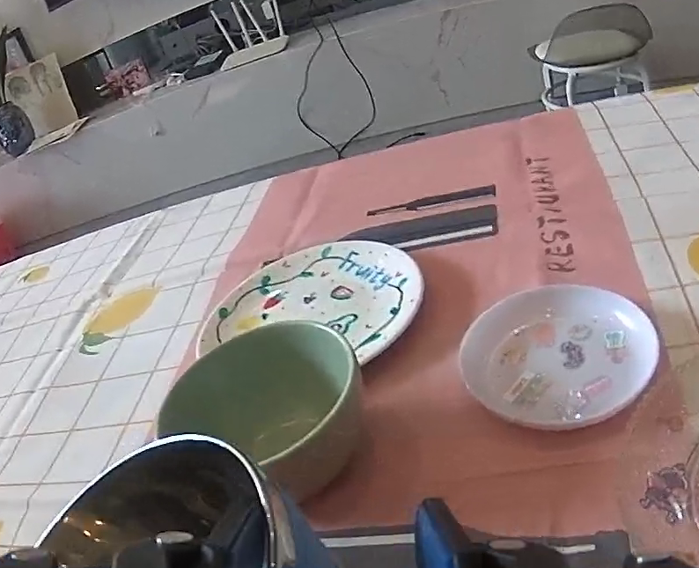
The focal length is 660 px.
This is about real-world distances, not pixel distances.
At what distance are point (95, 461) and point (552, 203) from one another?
34.4 centimetres

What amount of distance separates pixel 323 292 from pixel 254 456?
0.477 ft

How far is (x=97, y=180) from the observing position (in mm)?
1973

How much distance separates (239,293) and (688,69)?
1.567 meters

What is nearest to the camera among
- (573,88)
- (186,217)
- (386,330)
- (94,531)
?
(94,531)

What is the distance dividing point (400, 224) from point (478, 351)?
17.2cm

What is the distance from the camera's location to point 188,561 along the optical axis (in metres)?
0.089

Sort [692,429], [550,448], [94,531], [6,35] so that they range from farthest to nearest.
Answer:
[6,35] > [550,448] > [692,429] > [94,531]

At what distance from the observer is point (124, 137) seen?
1.894 m

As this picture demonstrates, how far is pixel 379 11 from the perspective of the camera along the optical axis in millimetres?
1722

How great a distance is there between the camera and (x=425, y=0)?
169.2 centimetres

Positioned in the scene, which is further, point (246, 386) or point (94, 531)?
point (246, 386)

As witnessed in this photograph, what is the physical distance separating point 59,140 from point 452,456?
77.05 inches

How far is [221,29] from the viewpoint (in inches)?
74.72

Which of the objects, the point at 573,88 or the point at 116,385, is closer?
the point at 116,385

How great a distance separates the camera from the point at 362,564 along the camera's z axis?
257 millimetres

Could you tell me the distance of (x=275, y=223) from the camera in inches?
21.99

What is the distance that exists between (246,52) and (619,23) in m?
1.016

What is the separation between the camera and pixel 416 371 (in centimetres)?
34.7

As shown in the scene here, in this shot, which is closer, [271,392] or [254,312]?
[271,392]

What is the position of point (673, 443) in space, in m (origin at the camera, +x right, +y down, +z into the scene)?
(0.136, 0.063, 0.247)

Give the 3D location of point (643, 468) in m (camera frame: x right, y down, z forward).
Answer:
(0.118, 0.071, 0.238)

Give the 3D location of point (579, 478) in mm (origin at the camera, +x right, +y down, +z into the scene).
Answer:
(97, 80, 257)
